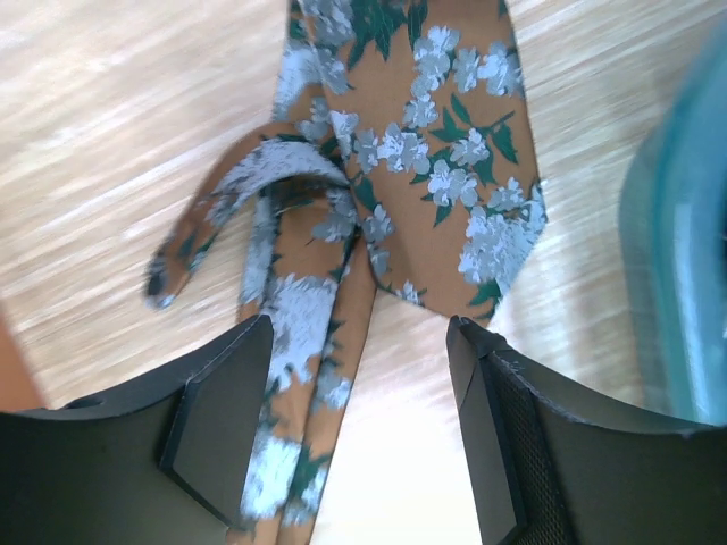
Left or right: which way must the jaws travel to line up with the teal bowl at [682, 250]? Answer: right
